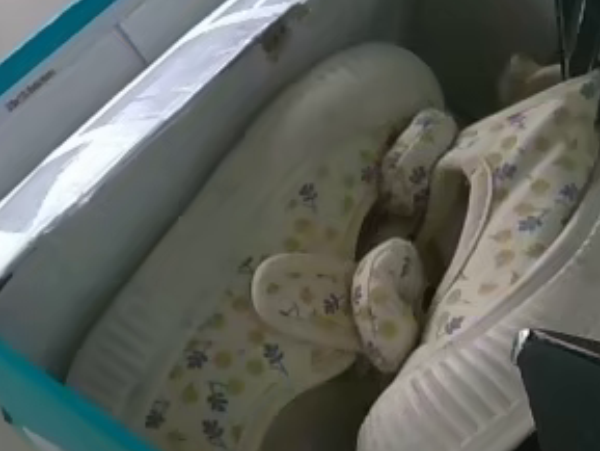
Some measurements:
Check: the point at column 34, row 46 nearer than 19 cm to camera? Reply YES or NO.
NO
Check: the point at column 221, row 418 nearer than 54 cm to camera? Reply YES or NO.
YES
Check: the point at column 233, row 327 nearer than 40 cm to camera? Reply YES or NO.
YES
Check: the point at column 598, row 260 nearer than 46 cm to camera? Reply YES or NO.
YES
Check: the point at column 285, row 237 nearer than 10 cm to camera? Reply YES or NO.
NO
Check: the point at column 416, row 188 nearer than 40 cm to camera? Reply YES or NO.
YES
